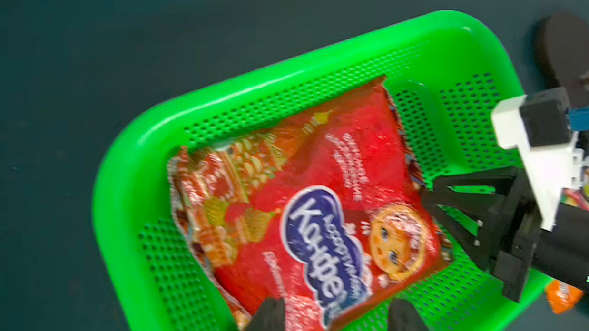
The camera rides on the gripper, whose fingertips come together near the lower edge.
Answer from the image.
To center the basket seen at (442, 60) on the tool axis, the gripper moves 114 mm right and 3 mm up.
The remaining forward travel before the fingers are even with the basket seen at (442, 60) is 286 mm.
